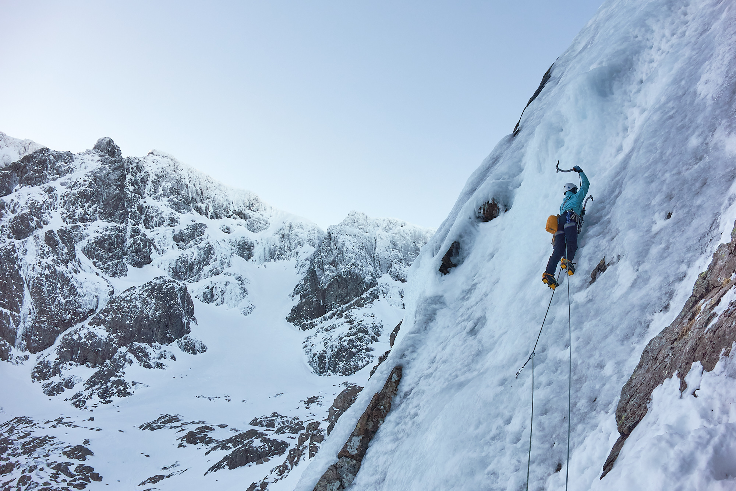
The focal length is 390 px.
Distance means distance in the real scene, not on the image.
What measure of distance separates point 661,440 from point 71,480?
54855mm

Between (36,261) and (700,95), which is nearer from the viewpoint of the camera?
(700,95)

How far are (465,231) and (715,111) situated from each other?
6.84m

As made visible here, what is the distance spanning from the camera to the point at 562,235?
702cm

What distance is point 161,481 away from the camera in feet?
134

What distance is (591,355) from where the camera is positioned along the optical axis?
5.24 meters

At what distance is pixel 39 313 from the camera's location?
75688mm

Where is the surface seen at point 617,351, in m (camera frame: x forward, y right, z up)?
(4.93, 3.15, -1.34)

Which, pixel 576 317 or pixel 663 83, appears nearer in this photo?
pixel 576 317

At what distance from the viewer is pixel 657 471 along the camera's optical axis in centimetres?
283

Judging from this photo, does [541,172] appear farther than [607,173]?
Yes

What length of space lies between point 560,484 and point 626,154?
593 cm

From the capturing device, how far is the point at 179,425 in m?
55.6

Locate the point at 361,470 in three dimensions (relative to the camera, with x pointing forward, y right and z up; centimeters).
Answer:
(883, -15, -508)

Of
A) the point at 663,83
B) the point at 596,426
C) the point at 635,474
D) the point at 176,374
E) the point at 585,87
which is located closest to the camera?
the point at 635,474

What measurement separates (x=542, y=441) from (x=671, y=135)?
518 cm

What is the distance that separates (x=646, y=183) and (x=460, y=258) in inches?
236

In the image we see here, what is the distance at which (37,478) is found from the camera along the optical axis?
39.3 m

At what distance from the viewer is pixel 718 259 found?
4.03 m

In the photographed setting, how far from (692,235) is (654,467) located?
10.8 feet

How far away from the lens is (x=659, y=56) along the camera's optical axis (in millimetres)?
8227

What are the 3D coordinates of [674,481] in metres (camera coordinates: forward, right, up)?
(2.69, 2.11, -1.63)

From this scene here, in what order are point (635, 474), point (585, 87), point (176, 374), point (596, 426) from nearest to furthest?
point (635, 474) → point (596, 426) → point (585, 87) → point (176, 374)
